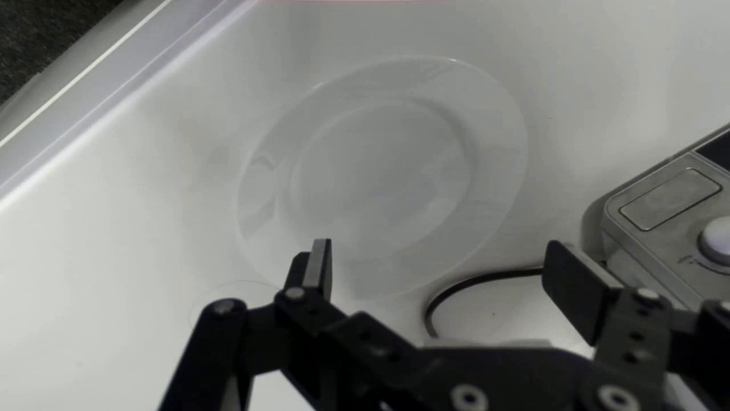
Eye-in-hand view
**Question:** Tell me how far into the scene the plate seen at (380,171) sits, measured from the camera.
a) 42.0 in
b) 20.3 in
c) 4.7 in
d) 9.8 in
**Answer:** d

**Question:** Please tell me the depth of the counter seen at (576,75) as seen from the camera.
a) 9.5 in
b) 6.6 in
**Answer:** a

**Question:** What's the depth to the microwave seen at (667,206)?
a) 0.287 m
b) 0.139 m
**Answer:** a

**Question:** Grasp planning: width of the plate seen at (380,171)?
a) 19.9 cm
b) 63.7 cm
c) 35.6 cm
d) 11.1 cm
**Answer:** a

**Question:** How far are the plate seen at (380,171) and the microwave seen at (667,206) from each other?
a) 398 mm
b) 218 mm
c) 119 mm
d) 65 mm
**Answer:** b

